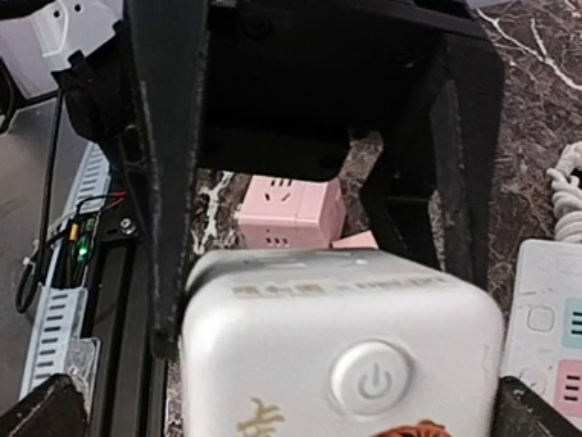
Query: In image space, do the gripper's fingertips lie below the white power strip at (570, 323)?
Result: yes
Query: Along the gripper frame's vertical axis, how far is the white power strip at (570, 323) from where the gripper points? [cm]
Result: 12.2 centimetres down
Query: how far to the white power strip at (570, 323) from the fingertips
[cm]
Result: approx. 24.7 centimetres
